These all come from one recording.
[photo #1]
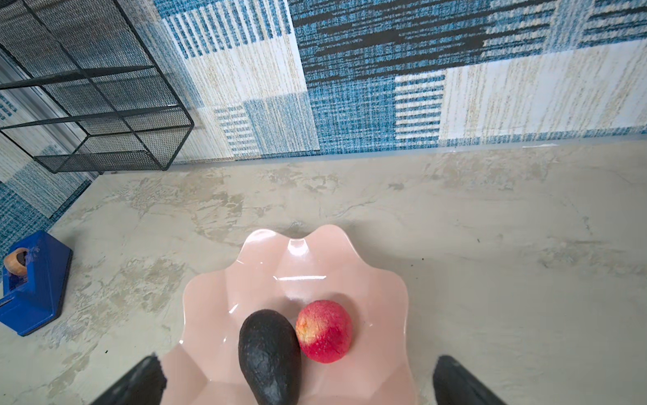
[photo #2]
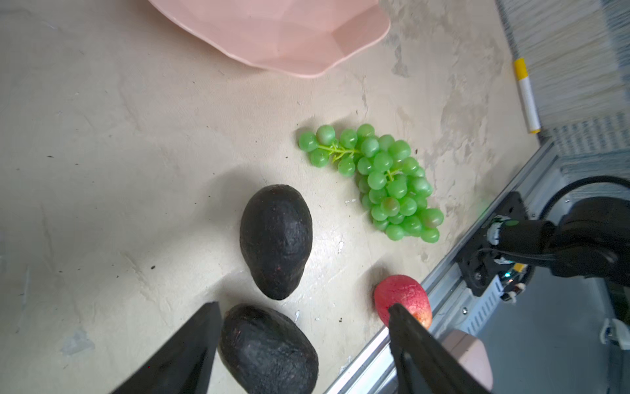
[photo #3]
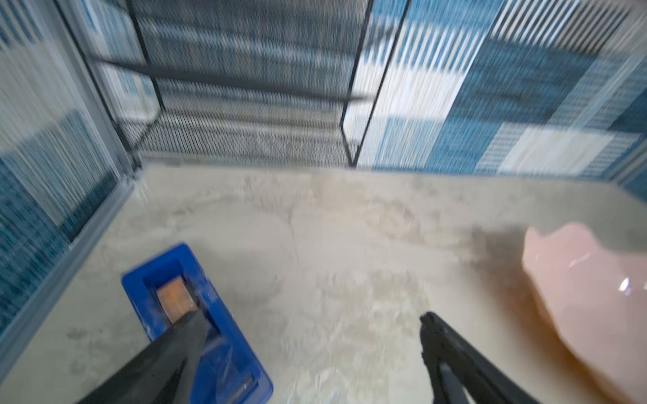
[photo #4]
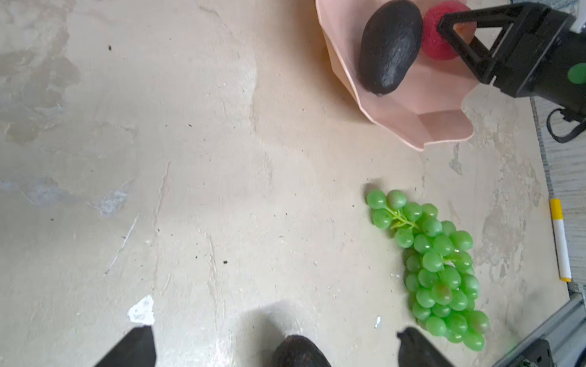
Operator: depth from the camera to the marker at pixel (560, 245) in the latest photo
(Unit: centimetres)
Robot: about 58.6 centimetres
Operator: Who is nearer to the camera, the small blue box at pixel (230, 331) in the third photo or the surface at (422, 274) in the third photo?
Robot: the small blue box at pixel (230, 331) in the third photo
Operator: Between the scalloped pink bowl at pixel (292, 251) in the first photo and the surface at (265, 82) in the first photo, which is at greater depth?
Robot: the surface at (265, 82) in the first photo
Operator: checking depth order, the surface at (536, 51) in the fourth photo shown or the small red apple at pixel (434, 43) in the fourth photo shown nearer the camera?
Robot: the surface at (536, 51) in the fourth photo shown
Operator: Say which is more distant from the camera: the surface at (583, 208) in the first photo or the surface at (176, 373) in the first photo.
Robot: the surface at (583, 208) in the first photo
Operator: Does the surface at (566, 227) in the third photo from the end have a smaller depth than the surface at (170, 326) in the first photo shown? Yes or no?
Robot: yes
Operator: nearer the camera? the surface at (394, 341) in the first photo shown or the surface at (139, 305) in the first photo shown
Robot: the surface at (394, 341) in the first photo shown
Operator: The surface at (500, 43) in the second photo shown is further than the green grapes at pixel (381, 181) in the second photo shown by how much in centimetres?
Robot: about 19.5 centimetres
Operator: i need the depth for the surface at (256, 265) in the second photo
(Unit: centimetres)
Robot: about 16.2 centimetres
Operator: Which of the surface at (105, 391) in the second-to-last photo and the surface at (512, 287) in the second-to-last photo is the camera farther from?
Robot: the surface at (512, 287) in the second-to-last photo
